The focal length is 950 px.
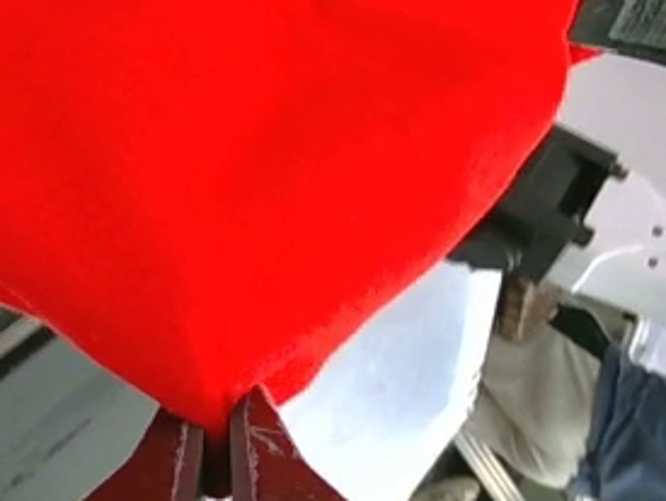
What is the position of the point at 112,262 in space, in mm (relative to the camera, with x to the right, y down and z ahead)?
(-34, 2, 144)

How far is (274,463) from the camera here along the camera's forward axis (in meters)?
0.106

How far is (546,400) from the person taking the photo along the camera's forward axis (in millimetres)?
2036

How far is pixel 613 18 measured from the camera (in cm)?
27.7

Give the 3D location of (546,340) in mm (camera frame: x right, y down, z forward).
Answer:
(446, 196, 2113)

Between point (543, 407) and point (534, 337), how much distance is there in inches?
6.54

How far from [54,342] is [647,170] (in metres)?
0.616

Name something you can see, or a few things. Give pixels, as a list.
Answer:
- red t-shirt [54, 32]

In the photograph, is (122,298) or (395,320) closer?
(122,298)

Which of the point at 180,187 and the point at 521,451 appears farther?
the point at 521,451

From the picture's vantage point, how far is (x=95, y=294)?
0.142 m

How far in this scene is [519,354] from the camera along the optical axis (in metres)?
2.123

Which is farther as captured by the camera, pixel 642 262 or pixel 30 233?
pixel 642 262

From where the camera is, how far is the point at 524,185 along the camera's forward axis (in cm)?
56.2

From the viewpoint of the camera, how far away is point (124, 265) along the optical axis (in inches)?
5.68

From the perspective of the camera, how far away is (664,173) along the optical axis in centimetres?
87.1

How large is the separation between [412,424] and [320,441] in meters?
0.231
